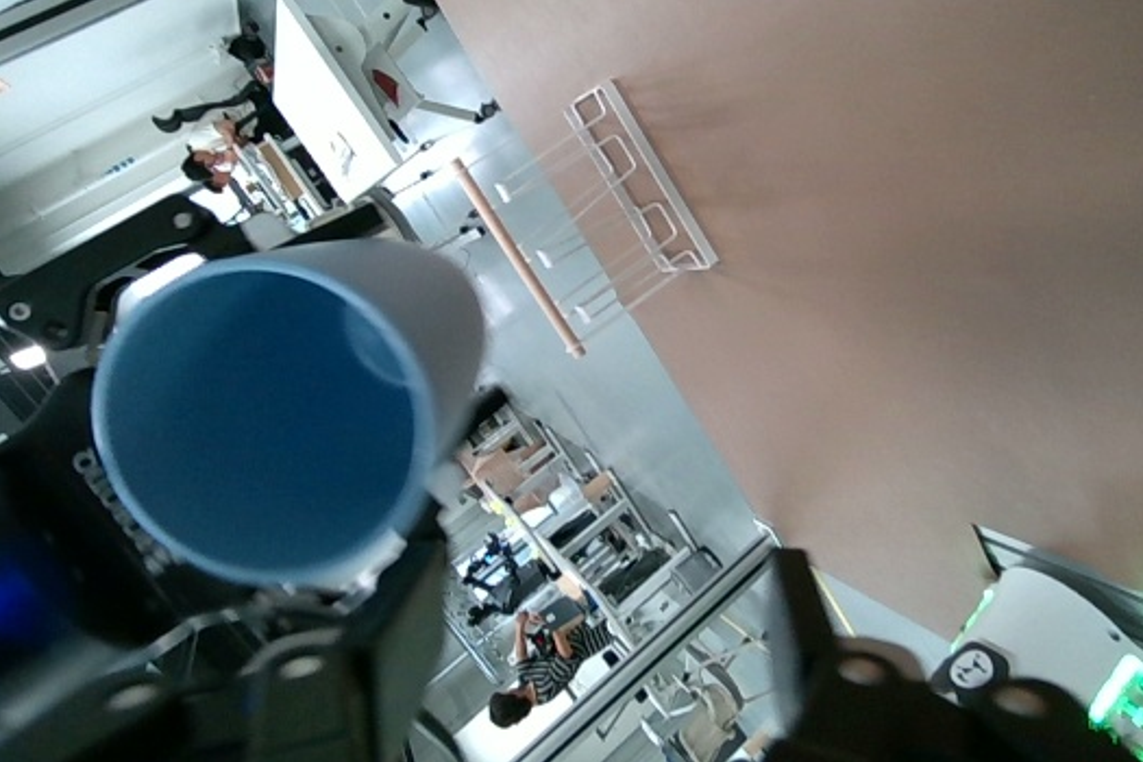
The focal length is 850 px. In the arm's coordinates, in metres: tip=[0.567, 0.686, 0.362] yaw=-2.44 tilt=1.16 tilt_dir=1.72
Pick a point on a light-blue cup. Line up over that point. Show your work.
Light-blue cup: pixel (284, 395)
Spot straight below the gripper: right of the picture
Offset right in the picture ≈ -0.094 m
Offset up in the picture ≈ -0.025 m
Picture right, in the arm's axes = (cos(yaw), sin(yaw)) = (cos(-2.44), sin(-2.44)) = (-0.764, -0.645)
Picture up, in the arm's axes = (-sin(yaw), cos(yaw)) = (0.645, -0.764)
Move = offset right × picture right + offset up × picture up = -0.094 × (-0.764, -0.645) + (-0.025) × (0.645, -0.764) = (0.056, 0.080) m
New position = tip + move = (0.567, 0.686) + (0.056, 0.080) = (0.623, 0.766) m
Distance to move = √(0.056² + 0.080²) = 0.098 m
Already lined up (within 0.02 m)? 0.098 ≥ 0.02, so no
